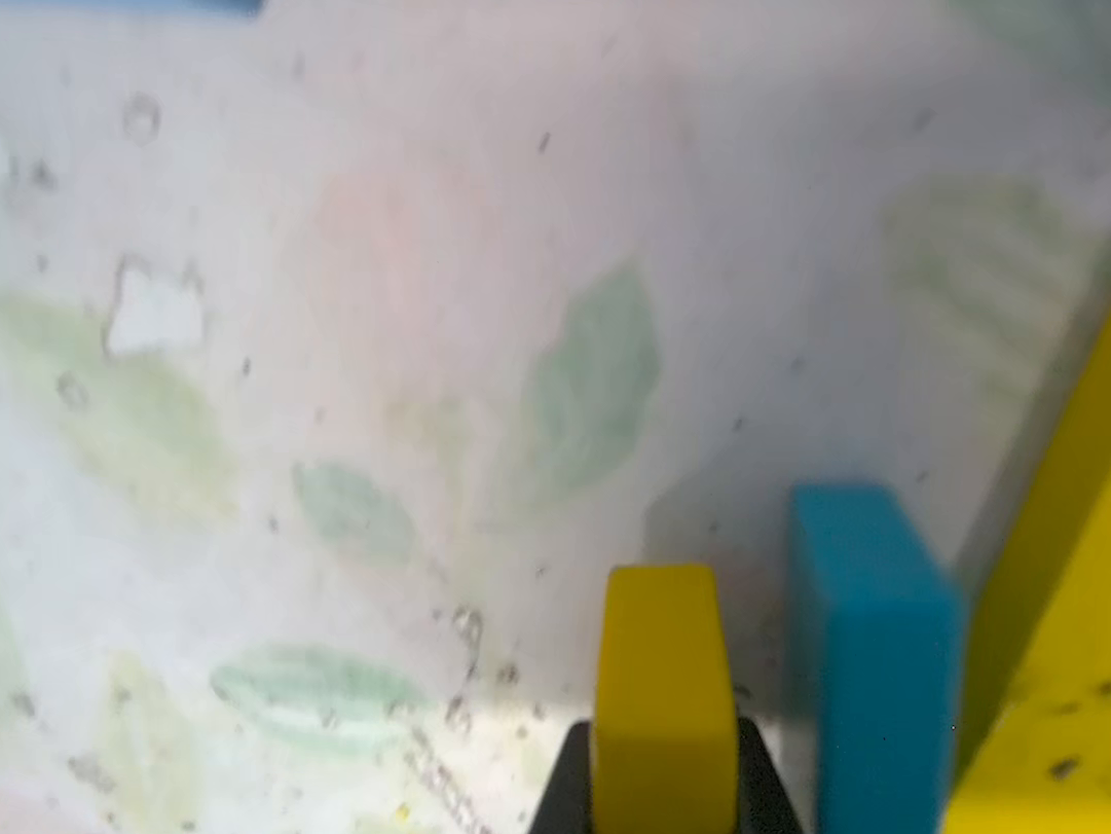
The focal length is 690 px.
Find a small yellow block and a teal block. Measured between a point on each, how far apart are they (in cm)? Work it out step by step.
Small yellow block: at (663, 642), depth ≈ 8.1 cm
Teal block: at (875, 673), depth ≈ 7.4 cm
Gap in the image plane ≈ 2.2 cm
Depth gap = 8.1 - 7.4 = 0.7 cm
Distance = √(gap in the image plane² + depth gap²) = √(2.2² + 0.7²) = 2.3 cm
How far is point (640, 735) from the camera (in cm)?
6.9
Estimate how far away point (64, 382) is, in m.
0.103
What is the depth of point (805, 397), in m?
0.098
